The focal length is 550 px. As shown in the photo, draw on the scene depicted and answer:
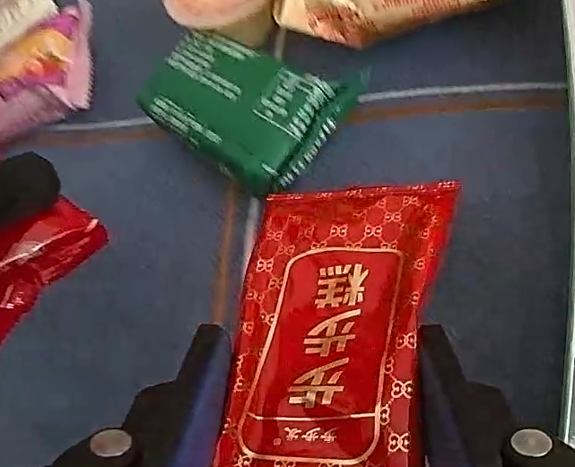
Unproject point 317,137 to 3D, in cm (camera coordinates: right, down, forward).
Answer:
(1.0, -3.2, 18.1)

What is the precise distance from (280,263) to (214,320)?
0.07 m

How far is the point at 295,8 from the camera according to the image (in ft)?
0.55

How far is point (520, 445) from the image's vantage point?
7.4cm

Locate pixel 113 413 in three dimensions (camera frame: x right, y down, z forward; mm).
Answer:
(-67, 70, 197)

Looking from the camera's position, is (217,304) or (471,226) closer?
(471,226)

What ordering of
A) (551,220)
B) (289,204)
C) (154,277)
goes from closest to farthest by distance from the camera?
(289,204), (551,220), (154,277)

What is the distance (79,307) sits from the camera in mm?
218

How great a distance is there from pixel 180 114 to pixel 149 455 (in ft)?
0.46

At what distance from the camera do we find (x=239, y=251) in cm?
19.7

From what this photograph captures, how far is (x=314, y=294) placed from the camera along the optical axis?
0.396ft

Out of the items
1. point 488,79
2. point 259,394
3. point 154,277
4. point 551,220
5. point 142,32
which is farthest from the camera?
point 142,32

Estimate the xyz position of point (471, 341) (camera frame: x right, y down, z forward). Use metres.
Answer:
(0.055, 0.033, 0.159)

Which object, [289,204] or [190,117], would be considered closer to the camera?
[289,204]

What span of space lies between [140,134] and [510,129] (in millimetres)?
151

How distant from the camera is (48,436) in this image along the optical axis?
0.675ft

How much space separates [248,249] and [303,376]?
90 mm

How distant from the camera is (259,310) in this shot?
124mm

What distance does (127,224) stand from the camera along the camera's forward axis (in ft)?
0.72

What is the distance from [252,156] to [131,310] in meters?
0.08

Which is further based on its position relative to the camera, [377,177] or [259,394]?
[377,177]

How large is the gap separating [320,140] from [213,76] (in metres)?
0.05

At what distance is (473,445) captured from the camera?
0.252 feet
